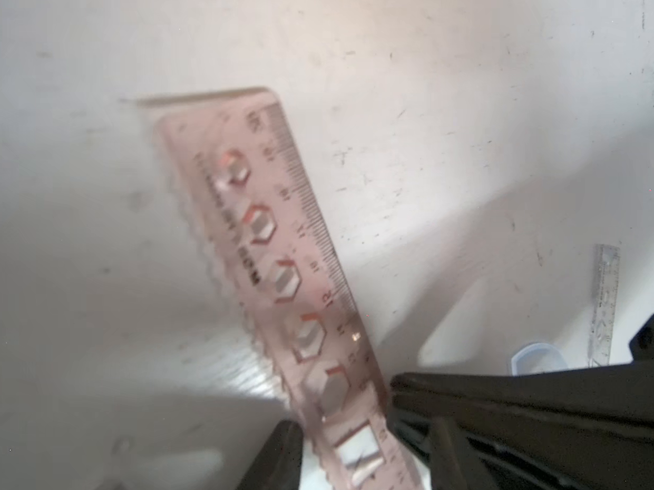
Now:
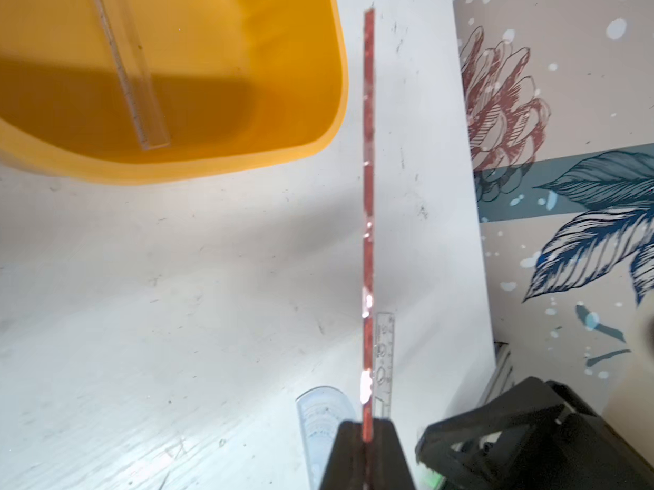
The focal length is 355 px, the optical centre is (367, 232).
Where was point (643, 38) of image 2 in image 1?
out of view
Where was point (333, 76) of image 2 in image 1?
out of view
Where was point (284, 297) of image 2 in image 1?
[500, 207]
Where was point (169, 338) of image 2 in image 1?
[363, 251]
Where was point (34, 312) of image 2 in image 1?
[180, 186]
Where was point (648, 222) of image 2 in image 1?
out of view
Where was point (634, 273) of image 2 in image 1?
out of view
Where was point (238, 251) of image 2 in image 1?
[447, 125]
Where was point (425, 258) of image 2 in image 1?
out of view
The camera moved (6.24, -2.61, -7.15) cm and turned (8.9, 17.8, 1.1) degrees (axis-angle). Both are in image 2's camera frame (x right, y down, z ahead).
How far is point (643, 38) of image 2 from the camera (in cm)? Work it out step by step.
Match in image 1: out of view, so can't triangulate
Depth ≈ 47.5 cm
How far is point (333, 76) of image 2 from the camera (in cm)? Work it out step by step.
Match in image 1: out of view, so can't triangulate
Depth ≈ 18.9 cm
